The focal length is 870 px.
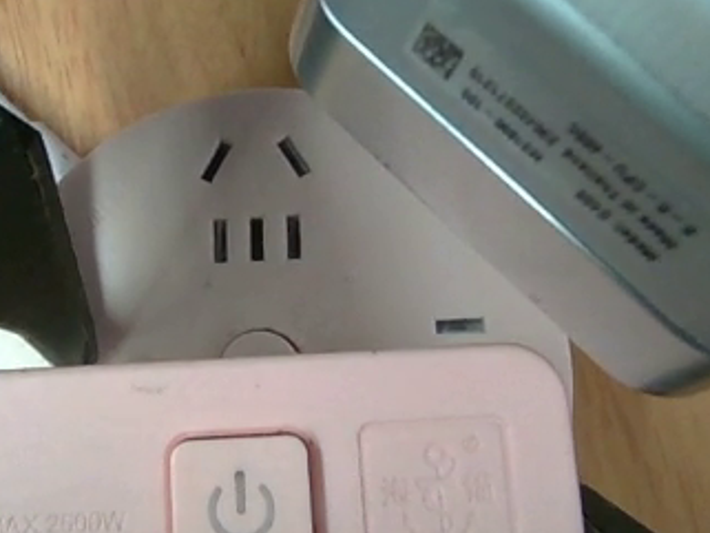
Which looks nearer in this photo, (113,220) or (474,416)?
(474,416)

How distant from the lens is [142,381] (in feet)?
0.252

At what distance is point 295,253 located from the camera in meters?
0.149

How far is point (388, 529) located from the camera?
0.249 ft

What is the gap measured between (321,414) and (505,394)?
0.054ft

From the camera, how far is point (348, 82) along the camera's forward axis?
6.2 cm

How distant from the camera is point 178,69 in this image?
0.182 meters

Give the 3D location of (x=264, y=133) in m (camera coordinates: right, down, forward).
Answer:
(-0.016, -0.023, 0.152)

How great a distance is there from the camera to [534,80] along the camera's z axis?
48 mm

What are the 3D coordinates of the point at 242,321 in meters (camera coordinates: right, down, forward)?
(-0.019, 0.009, 0.146)

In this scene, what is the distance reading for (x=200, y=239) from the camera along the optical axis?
0.148 m

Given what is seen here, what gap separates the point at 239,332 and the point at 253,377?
6.8 cm

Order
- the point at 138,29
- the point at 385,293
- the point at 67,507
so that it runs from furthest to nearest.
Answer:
the point at 138,29 > the point at 385,293 > the point at 67,507

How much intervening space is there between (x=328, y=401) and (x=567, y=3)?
44 mm

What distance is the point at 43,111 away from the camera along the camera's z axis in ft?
0.592

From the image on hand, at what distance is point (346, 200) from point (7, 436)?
86 mm

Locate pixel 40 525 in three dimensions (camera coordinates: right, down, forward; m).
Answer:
(-0.027, 0.022, 0.073)

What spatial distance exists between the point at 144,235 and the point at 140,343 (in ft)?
0.062

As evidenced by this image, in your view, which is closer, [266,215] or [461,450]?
[461,450]

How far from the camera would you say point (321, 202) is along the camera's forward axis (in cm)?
15.0

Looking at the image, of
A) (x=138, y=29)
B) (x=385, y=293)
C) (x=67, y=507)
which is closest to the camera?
(x=67, y=507)

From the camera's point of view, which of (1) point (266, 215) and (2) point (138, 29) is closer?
(1) point (266, 215)
